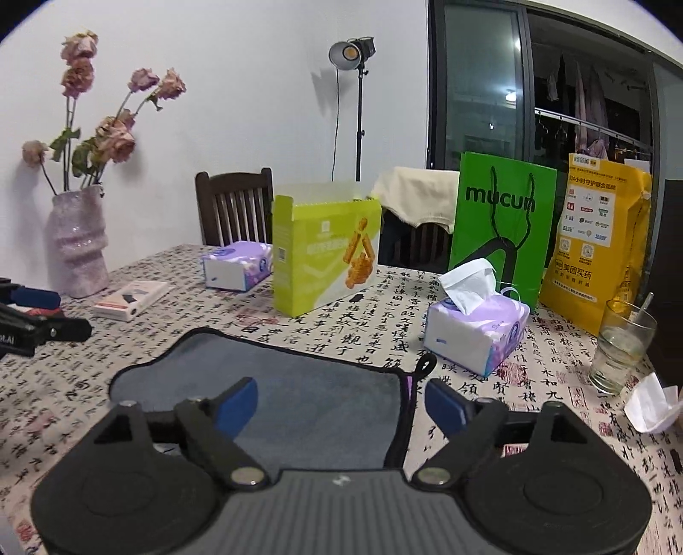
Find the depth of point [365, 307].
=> 53.0 centimetres.
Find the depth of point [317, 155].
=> 167.0 centimetres.
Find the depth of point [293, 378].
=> 33.4 centimetres.
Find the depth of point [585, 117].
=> 190.5 centimetres.
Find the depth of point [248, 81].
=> 100.9 centimetres.
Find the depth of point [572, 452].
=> 5.3 centimetres.
